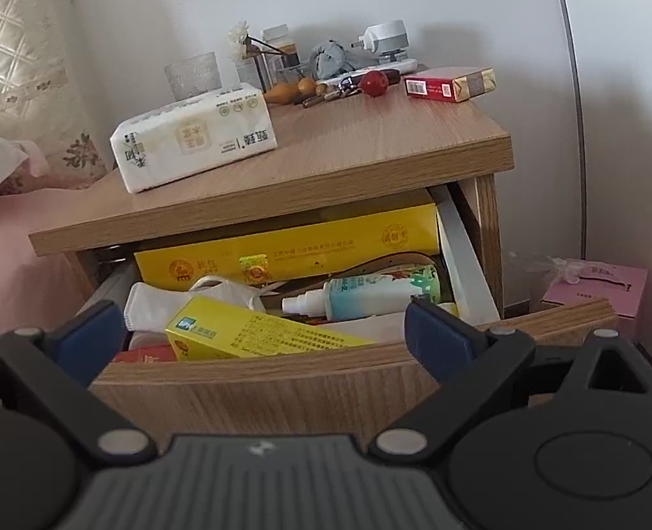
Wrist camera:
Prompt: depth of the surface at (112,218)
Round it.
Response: 35 cm

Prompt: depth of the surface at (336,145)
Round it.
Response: 37 cm

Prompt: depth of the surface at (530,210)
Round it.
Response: 86 cm

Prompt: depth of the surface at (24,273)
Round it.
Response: 45 cm

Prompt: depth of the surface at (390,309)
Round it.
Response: 38 cm

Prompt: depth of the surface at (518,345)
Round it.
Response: 9 cm

